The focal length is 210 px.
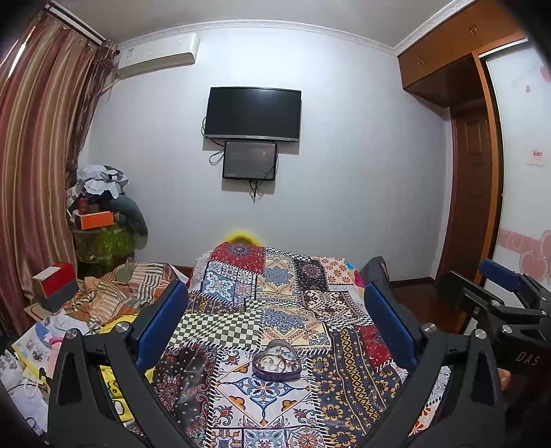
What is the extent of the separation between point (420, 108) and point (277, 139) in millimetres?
1607

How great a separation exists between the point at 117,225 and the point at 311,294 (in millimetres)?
1530

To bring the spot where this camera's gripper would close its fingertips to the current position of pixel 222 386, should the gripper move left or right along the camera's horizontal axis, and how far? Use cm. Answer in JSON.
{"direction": "left", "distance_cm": 10.3}

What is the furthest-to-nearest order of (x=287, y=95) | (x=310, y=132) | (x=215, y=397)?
1. (x=310, y=132)
2. (x=287, y=95)
3. (x=215, y=397)

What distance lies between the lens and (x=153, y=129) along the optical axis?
58.89 inches

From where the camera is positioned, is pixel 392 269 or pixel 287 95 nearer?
pixel 287 95

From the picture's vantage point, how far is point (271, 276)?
0.900m

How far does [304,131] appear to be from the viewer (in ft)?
5.226

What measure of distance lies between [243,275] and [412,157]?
1883 mm

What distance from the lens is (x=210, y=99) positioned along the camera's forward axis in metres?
1.423

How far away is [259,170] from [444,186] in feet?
6.514

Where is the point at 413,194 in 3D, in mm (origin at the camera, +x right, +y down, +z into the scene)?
(1347, -268, 1745)

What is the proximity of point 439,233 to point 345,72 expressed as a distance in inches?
76.76

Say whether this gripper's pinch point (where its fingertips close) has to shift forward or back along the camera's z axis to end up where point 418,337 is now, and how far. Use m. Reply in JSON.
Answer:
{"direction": "back", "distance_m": 0.064}

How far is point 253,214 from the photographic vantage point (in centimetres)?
169.2

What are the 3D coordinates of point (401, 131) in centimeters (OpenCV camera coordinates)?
(119.9, -86.7, 162.8)

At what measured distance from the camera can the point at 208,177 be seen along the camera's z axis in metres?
1.612

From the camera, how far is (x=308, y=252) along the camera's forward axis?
178.1 cm

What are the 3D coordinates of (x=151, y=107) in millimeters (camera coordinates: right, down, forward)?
(-1122, -1030, 1454)

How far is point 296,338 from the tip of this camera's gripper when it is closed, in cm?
41.4

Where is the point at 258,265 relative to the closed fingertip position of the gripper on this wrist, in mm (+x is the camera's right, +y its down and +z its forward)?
(-81, 163, 820)

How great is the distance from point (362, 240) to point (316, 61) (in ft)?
5.520

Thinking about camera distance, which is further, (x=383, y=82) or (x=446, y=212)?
(x=446, y=212)

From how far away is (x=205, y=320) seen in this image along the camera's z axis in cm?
51.3

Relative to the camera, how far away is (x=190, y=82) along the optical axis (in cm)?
144.3

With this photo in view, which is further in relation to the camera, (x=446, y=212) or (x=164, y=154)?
(x=446, y=212)

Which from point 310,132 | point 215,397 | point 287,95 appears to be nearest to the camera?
point 215,397
